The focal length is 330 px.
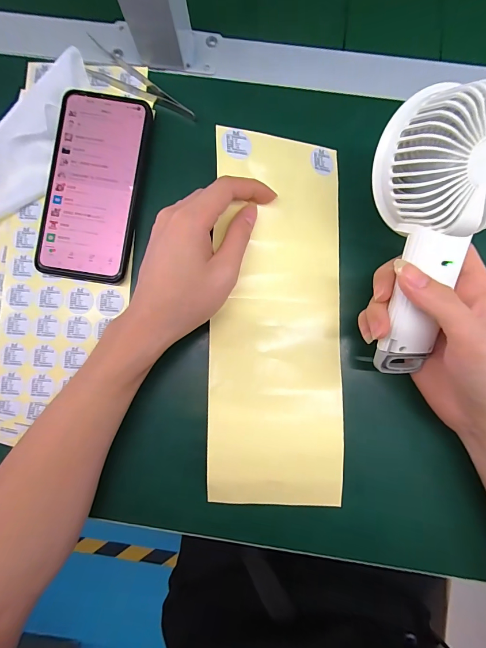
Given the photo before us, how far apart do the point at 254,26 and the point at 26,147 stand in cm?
66.4

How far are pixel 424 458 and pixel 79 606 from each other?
3.964 feet

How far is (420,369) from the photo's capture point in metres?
0.25

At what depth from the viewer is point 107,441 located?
0.25 meters

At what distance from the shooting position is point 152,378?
0.911 ft

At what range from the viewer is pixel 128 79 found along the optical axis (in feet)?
0.98

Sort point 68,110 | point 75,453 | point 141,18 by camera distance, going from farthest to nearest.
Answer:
point 68,110 → point 141,18 → point 75,453

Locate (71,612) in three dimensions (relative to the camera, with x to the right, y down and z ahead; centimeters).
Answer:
(-50.7, 85.5, 96.5)

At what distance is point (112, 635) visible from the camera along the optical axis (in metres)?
1.00

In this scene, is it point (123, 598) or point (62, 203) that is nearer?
point (62, 203)

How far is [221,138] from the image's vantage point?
248 millimetres

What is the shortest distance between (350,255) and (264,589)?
335mm

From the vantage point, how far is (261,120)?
0.945 feet

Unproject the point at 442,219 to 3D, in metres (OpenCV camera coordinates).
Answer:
(0.117, -0.061, 0.190)

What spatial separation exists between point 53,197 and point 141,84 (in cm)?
13.1

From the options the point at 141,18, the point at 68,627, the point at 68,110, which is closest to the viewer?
the point at 141,18

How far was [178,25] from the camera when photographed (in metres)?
0.29

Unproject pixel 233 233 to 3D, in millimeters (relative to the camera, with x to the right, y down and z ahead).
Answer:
(-7, -67, 242)

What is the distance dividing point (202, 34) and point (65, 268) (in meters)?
0.25

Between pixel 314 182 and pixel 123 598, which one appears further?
pixel 123 598

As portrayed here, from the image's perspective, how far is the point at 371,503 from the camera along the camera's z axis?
0.921 feet

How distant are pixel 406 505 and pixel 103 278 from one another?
0.32 metres
